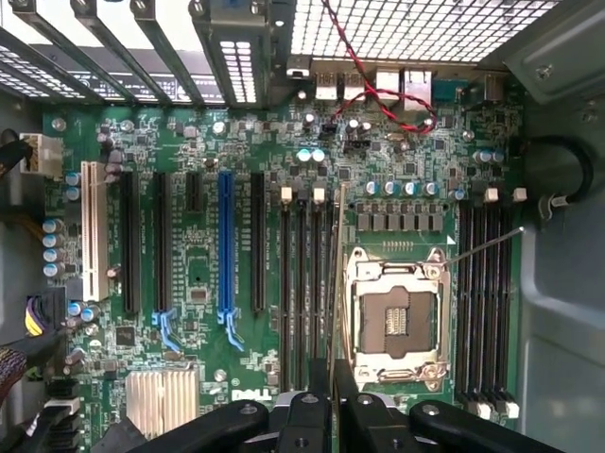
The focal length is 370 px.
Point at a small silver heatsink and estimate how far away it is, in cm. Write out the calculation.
Pixel: (163, 399)
Edges: (125, 404), (197, 401)
Size in pixels = √((197 - 125)² + (404 - 401)²) = 72 px
Real size ≈ 4.6 cm
Depth = focal length × real size / size in pixels = 370 × 4.6 / 72 = 23.6 cm
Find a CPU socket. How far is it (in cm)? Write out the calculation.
Pixel: (396, 320)
Edges: (395, 382), (398, 262)
Size in pixels = √((398 - 395)² + (382 - 262)²) = 120 px
Real size ≈ 8.4 cm
Depth = focal length × real size / size in pixels = 370 × 8.4 / 120 = 25.9 cm
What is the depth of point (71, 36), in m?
0.150
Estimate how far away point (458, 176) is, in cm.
26.0
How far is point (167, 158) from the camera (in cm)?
24.3
